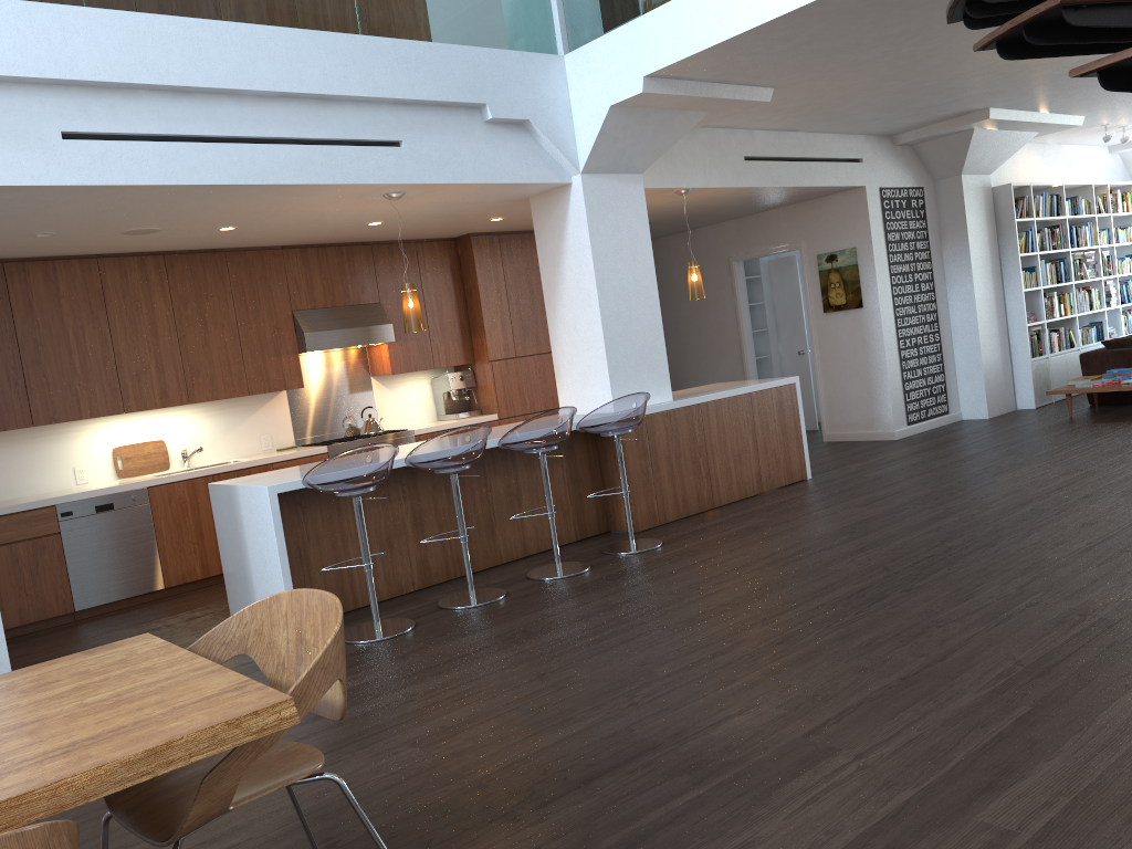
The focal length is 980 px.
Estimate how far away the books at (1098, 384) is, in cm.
951.0
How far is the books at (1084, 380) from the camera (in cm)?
991.6
